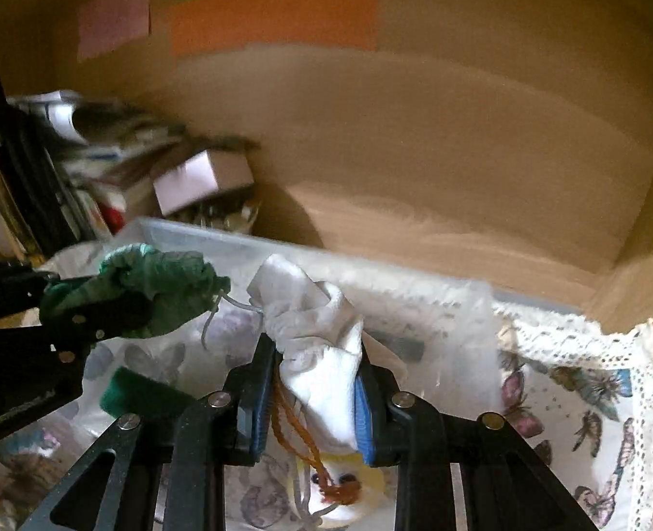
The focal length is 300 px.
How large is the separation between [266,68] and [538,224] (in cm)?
29.9

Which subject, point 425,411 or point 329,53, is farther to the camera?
point 329,53

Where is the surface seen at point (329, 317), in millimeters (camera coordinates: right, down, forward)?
(1, 19, 110)

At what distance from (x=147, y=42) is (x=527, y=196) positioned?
0.423 metres

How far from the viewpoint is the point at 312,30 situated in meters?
0.193

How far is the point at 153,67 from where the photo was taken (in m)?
0.232

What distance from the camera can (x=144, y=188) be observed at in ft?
0.771

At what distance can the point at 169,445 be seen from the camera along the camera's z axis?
0.059 metres

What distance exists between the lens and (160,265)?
12.6 centimetres

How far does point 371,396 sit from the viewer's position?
0.267 ft

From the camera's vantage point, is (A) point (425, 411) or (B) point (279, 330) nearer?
(A) point (425, 411)

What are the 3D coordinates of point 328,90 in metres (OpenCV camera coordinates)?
(0.003, -0.151, 0.226)

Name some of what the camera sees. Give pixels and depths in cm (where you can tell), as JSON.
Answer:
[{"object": "white card box", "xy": [199, 177], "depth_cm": 22.8}, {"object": "white cloth doll", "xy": [316, 331], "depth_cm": 10.7}, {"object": "dark bottle", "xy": [7, 144]}]

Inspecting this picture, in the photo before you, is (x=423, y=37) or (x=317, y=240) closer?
(x=423, y=37)

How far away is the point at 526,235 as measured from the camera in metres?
0.254

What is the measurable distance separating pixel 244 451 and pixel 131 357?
183mm

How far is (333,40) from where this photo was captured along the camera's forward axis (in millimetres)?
196

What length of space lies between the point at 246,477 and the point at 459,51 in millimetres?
333
